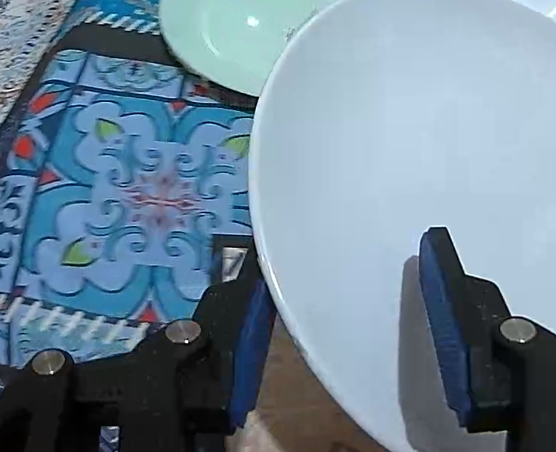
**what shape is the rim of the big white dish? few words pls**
Round, curved edge

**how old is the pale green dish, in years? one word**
Unknown

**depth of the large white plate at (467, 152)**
0.148 metres.

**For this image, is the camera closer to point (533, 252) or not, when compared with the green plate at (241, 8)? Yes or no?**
Yes.

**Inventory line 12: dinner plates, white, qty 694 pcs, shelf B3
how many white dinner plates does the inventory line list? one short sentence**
The inventory lists 694 pcs of white dinner plates.

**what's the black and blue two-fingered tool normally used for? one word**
Gripping

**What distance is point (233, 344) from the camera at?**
0.087 metres.

